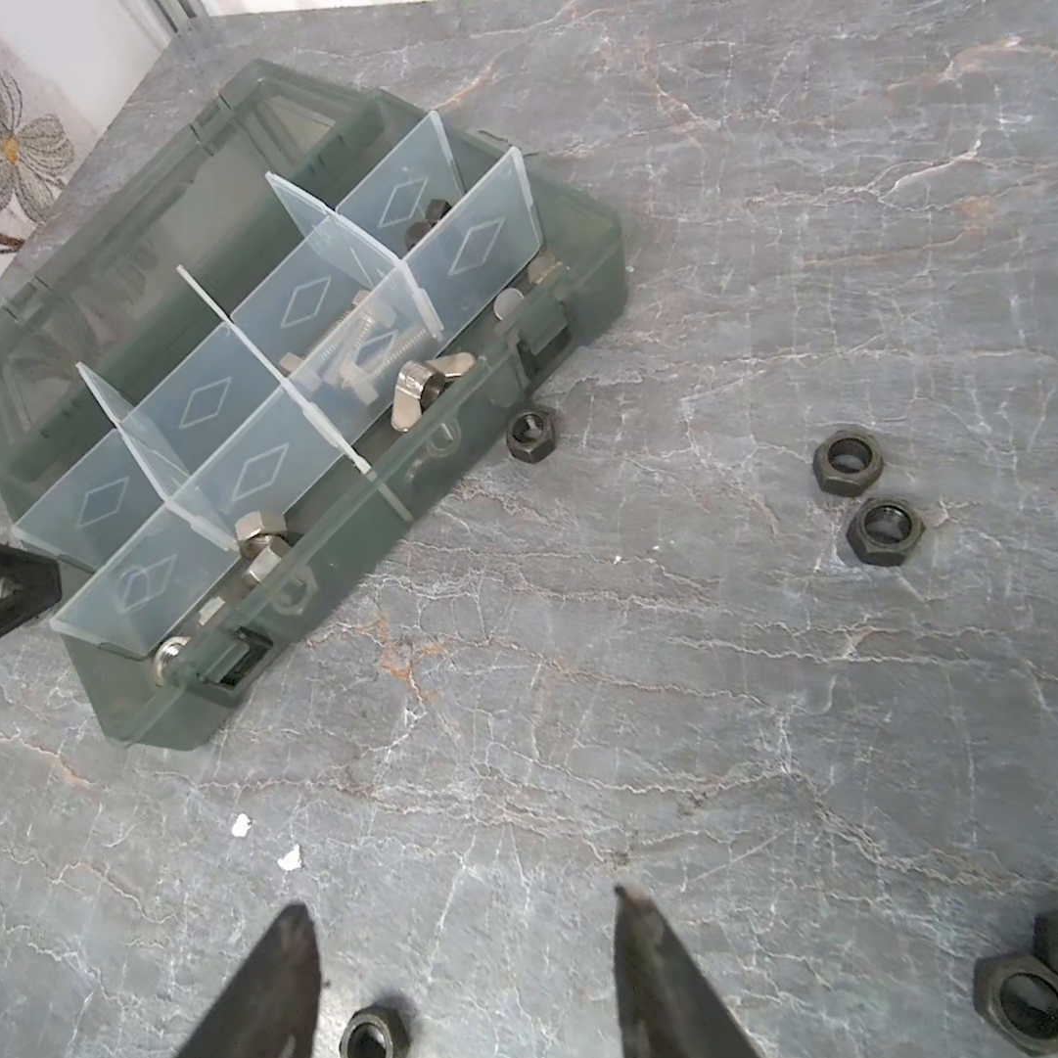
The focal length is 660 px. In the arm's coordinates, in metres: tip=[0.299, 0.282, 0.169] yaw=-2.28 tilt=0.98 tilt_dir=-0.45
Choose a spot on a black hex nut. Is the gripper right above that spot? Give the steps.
Black hex nut: pixel (851, 462)
Spot straight below the gripper: (622, 927)
Gap right in the picture ≈ 0.106 m
Gap up in the picture ≈ 0.149 m
Picture right, in the arm's axes = (cos(yaw), sin(yaw)) = (cos(-2.28), sin(-2.28)) = (-0.651, -0.759)
Picture up, in the arm's axes = (-sin(yaw), cos(yaw)) = (0.759, -0.651)
Move = gap right * picture right + gap up * picture up = 0.106 * (-0.651, -0.759) + 0.149 * (0.759, -0.651) = (0.044, -0.177) m
Target = tip + move = (0.299, 0.282) + (0.044, -0.177) = (0.343, 0.105) m
Distance to move = sqrt(0.044^2 + (-0.177)^2) = 0.182 m
Lined up (within 0.02 m)? 0.182 >= 0.02, so no
